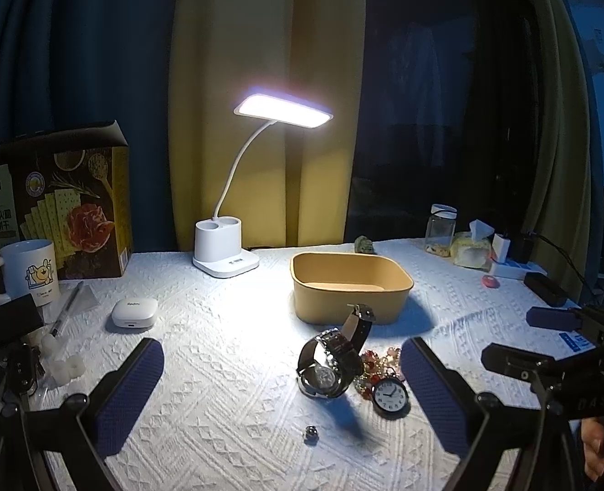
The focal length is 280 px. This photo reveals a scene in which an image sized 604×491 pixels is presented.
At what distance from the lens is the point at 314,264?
434mm

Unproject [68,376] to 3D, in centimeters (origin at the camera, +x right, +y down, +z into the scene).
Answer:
(-22.9, 12.8, 18.0)

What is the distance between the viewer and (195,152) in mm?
479

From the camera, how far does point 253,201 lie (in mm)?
541

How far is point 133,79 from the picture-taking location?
390 mm

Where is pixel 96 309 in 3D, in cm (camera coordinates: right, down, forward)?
(-28.0, 8.5, 30.1)

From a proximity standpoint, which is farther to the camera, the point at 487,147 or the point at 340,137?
the point at 487,147

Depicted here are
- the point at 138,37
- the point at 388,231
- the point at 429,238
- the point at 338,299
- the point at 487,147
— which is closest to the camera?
the point at 338,299

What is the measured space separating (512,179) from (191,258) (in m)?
1.220

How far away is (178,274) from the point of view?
0.433m

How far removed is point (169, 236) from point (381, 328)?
45.2 centimetres

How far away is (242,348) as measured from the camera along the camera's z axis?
0.291 metres

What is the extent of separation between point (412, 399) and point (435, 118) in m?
1.046

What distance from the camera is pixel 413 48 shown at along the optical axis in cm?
78.5

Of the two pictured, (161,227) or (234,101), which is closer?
(234,101)

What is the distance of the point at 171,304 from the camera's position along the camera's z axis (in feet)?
1.136

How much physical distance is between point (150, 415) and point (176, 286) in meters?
0.238

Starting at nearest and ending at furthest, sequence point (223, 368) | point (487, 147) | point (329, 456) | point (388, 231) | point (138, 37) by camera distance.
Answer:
point (329, 456) < point (223, 368) < point (138, 37) < point (388, 231) < point (487, 147)

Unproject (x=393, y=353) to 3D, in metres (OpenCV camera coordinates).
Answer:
(0.105, 0.119, 0.287)

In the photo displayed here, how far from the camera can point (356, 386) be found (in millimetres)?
248

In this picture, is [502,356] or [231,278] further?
[231,278]

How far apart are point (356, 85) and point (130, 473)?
0.640 m

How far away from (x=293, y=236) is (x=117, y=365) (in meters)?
0.456
